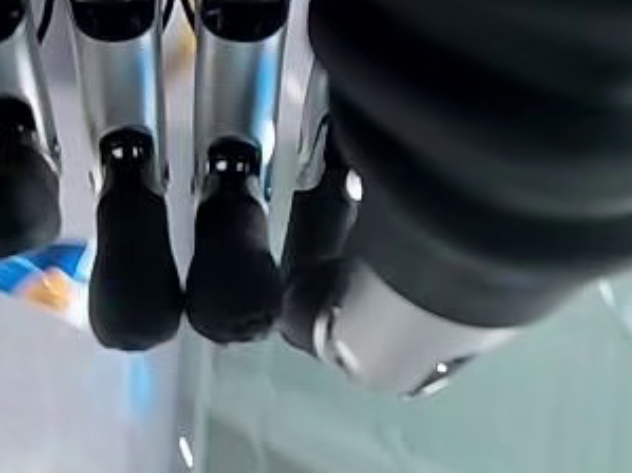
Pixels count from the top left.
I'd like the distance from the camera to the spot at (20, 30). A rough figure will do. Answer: 12 centimetres
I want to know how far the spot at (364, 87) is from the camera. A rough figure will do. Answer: 7 centimetres
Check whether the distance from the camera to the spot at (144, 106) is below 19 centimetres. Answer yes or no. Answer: yes
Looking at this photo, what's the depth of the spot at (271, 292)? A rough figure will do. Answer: 13 centimetres
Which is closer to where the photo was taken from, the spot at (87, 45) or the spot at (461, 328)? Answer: the spot at (461, 328)
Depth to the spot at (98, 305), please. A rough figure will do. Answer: 13 centimetres
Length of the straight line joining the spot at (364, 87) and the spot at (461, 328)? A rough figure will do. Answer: 4 centimetres
